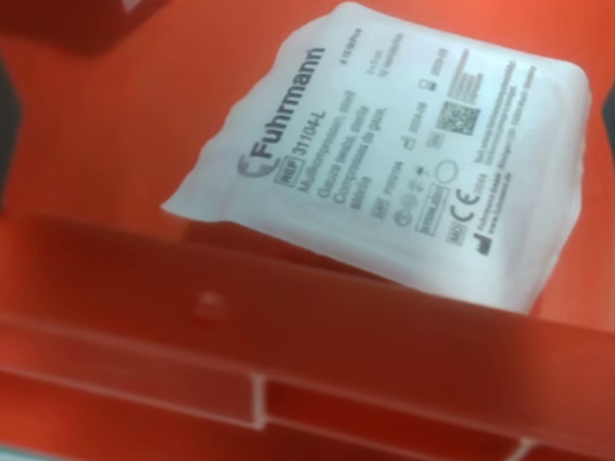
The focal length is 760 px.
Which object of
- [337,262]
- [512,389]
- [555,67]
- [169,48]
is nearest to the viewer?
[512,389]

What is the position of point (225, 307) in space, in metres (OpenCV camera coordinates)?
(-0.010, 0.010, 0.095)

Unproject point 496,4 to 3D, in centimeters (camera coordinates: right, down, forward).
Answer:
(5.8, -6.9, 23.7)

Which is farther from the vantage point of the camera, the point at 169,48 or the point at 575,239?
the point at 169,48

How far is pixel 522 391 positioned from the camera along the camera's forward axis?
0.299ft

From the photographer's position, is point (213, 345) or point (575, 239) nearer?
point (213, 345)

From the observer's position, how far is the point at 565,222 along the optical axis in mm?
167

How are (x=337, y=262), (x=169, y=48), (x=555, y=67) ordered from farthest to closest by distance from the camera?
(x=169, y=48) > (x=555, y=67) > (x=337, y=262)

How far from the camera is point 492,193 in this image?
165 millimetres

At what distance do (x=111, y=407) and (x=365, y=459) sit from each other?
5.1 cm

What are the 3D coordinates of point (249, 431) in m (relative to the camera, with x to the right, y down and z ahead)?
(-0.011, 0.040, 0.152)

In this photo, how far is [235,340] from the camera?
93 millimetres

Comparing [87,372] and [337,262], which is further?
[337,262]

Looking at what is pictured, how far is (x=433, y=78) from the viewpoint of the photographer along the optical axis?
0.181 m

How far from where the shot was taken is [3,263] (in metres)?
0.098

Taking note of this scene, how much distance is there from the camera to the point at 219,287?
9.7cm

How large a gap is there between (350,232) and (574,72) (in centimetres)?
7.0

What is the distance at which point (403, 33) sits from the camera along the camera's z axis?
18.9 centimetres

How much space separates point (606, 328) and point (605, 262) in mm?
18

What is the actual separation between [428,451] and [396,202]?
0.228ft

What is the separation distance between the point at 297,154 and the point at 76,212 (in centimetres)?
6.2

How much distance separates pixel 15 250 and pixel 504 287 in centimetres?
9.7

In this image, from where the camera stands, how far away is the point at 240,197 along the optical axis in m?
0.166
